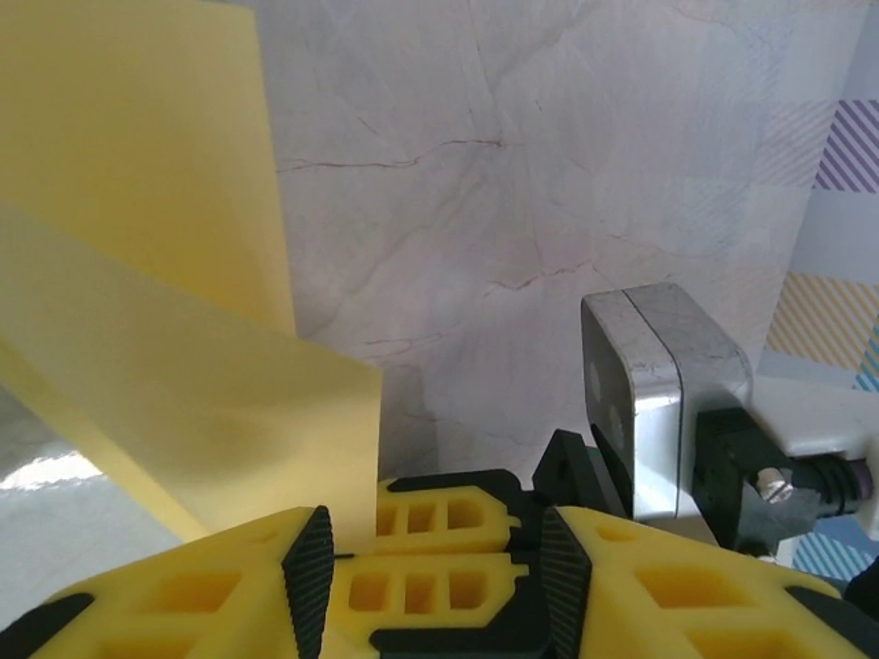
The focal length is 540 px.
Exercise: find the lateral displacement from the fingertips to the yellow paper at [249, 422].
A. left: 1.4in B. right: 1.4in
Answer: A.
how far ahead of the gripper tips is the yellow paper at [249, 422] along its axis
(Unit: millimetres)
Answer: 16mm
